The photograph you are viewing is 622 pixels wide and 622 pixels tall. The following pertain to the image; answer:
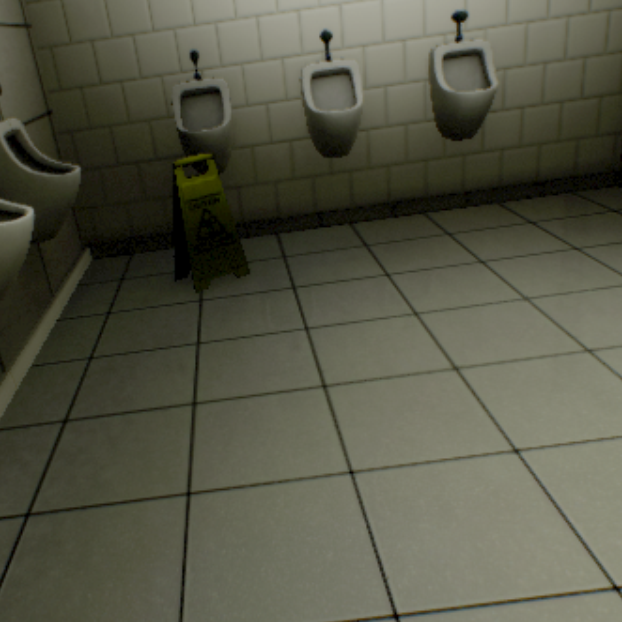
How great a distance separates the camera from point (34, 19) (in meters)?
3.35

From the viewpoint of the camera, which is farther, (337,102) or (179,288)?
(337,102)

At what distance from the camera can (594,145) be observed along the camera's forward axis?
13.8 ft

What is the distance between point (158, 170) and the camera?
3820 millimetres

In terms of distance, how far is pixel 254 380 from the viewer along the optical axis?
7.84ft

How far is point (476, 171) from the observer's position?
415cm

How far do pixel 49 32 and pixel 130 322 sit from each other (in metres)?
1.87

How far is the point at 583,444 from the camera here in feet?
6.32

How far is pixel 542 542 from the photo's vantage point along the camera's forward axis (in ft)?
5.23

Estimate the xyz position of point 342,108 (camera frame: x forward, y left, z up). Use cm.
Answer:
(378, -18, 127)

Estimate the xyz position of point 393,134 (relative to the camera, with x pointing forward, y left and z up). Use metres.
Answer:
(3.97, -0.51, 1.15)

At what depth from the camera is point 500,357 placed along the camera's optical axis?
241 cm

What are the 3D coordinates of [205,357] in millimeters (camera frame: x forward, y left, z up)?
(2588, 471, -204)

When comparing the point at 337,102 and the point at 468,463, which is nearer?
the point at 468,463

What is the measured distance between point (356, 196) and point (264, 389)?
6.98 ft

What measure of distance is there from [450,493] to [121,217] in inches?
116

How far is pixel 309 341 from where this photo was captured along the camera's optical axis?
8.72ft

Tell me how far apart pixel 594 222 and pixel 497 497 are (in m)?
2.48

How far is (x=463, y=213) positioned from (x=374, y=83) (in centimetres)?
103

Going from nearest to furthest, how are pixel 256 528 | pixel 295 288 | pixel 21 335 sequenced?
pixel 256 528, pixel 21 335, pixel 295 288

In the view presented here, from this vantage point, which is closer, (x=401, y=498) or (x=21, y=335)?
(x=401, y=498)

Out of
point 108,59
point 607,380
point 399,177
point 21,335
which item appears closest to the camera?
point 607,380

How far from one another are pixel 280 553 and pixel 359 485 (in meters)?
0.33
